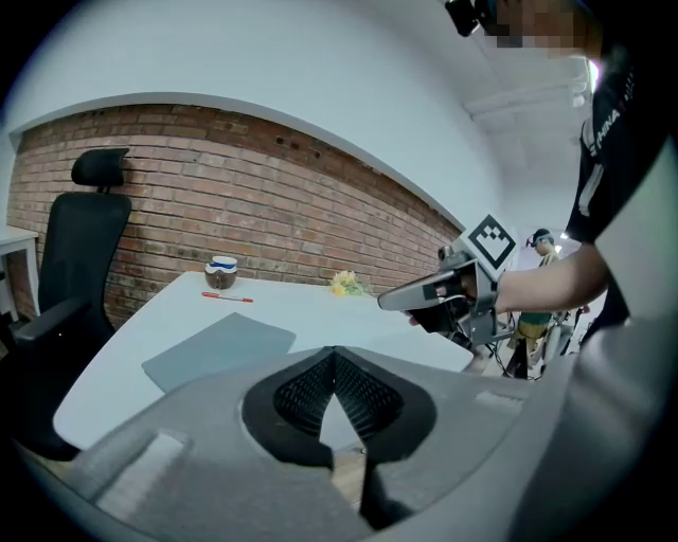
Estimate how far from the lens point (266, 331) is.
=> about 30.1 cm
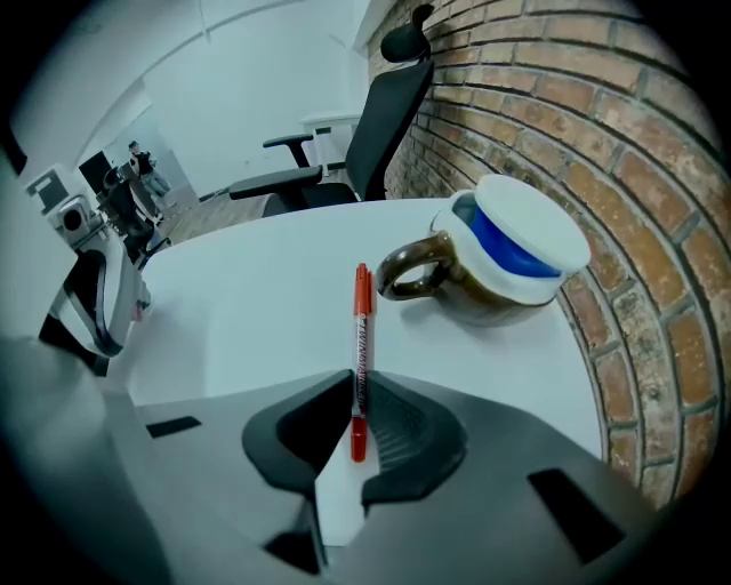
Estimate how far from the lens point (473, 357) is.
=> about 11.2 cm
